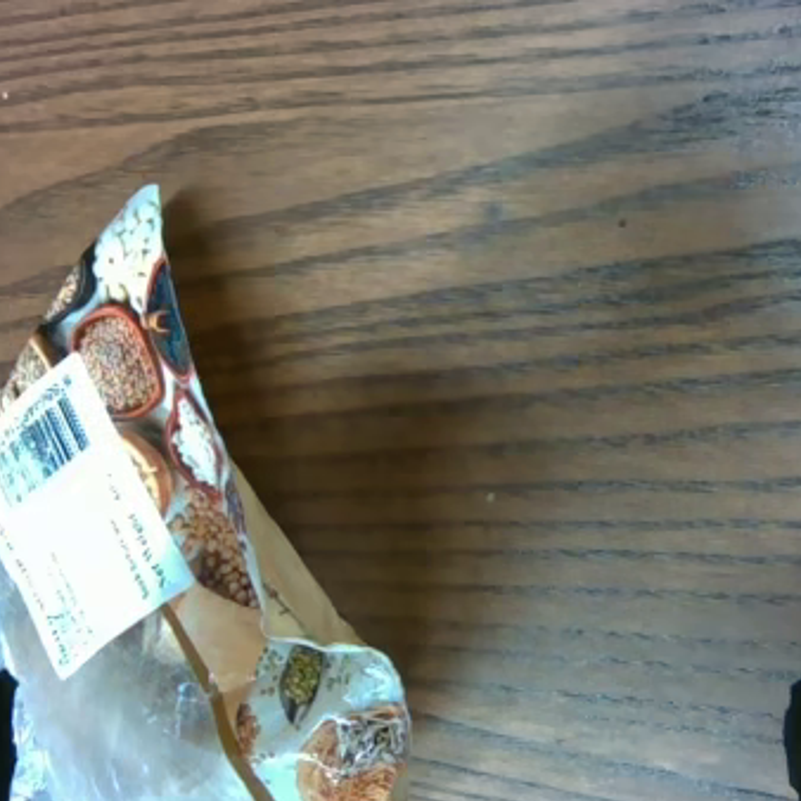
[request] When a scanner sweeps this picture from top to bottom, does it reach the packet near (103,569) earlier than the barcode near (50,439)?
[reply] no
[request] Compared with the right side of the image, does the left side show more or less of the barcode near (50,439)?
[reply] more
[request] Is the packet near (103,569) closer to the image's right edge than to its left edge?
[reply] no
